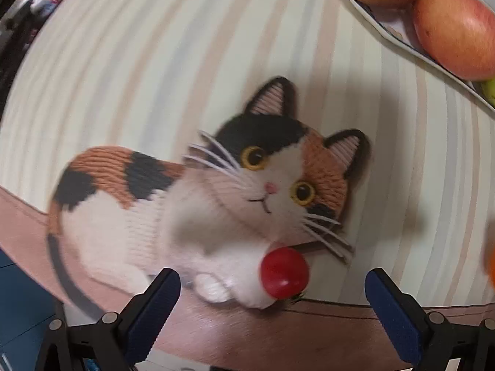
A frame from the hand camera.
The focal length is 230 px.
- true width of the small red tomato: 3.0cm
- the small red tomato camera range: 12.5cm
